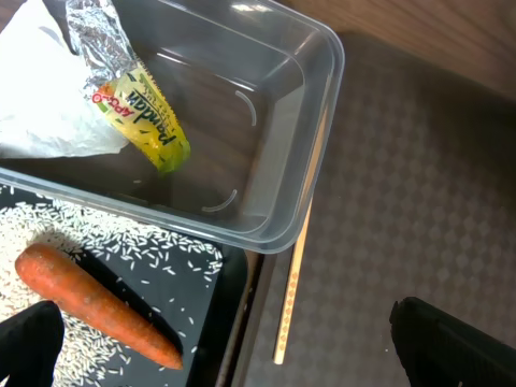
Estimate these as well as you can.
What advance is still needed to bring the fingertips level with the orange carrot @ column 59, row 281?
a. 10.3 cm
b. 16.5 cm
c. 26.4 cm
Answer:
a
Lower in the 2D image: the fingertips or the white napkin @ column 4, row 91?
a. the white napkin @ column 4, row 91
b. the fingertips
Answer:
b
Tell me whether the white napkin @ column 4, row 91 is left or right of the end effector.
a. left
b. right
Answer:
a
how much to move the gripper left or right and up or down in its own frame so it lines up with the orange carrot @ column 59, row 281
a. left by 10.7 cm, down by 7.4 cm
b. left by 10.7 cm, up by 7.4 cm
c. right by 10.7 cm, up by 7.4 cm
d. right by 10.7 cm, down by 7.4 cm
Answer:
a
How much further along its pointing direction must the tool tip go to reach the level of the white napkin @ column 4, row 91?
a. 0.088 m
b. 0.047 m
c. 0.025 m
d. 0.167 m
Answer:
d
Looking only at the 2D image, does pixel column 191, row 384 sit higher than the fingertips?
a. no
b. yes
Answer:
a
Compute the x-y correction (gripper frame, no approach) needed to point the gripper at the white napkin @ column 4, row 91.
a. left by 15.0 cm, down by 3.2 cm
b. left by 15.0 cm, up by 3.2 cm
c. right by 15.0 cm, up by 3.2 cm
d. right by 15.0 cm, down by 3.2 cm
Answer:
b
